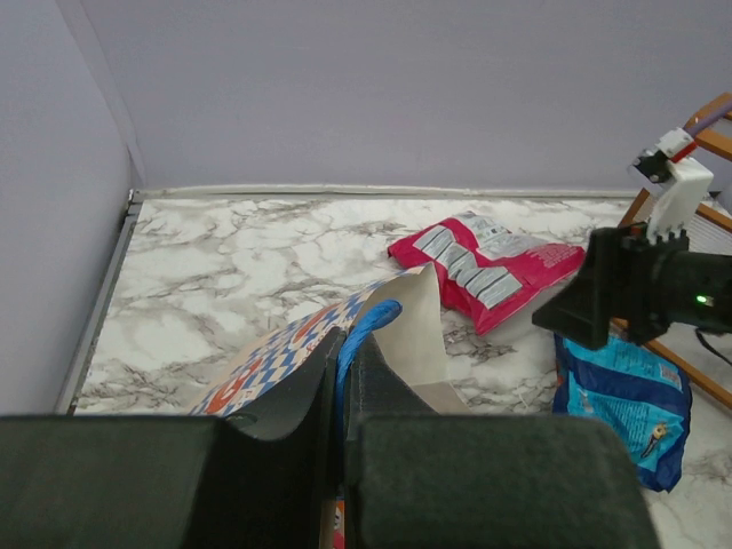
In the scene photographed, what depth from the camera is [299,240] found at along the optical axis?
0.714 m

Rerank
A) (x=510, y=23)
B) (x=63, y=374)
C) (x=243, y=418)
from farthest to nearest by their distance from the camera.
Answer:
(x=510, y=23) > (x=63, y=374) > (x=243, y=418)

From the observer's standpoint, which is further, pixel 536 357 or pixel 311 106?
pixel 311 106

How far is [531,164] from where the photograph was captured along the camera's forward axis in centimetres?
83.5

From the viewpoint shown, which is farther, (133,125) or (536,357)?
(133,125)

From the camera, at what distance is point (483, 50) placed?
26.29 inches

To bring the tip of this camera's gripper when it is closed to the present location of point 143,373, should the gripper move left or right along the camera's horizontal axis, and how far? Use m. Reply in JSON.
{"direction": "left", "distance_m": 0.267}

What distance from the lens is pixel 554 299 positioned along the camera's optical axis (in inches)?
15.52

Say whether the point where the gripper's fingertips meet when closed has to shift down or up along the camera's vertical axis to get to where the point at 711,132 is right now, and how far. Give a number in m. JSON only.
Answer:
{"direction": "up", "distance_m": 0.172}

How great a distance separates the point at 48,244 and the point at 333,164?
444 millimetres

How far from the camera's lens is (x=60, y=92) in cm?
54.5

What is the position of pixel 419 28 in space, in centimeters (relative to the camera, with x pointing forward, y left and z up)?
(63.4, -7.0, 36.0)

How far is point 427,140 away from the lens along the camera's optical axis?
773 millimetres

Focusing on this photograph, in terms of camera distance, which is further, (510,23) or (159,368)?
(510,23)

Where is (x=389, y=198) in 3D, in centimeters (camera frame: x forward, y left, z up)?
(81.2, -3.5, 14.9)

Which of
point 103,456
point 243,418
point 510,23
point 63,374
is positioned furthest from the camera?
point 510,23

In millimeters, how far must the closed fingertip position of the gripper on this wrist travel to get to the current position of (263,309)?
490

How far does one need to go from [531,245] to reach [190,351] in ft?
1.666

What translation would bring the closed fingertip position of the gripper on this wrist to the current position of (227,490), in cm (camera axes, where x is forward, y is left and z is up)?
(-11.4, 0.4, 0.2)

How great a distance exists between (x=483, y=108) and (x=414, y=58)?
148 millimetres

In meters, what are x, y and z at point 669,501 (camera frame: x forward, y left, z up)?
(0.496, -0.335, -0.247)

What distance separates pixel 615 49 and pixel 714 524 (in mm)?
657

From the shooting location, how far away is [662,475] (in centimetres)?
47.6

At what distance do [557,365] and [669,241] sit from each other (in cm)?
28.4

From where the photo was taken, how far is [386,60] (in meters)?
0.664

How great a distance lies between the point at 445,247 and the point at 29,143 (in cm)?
52.3

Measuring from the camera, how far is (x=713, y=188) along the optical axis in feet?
3.084
